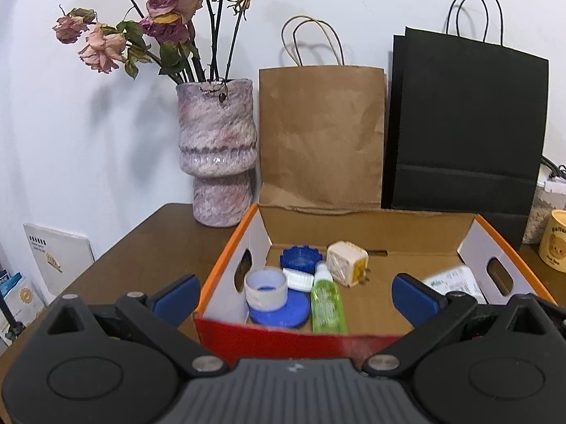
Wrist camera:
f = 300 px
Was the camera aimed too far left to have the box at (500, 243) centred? yes
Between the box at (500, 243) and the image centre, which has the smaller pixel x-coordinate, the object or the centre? the centre
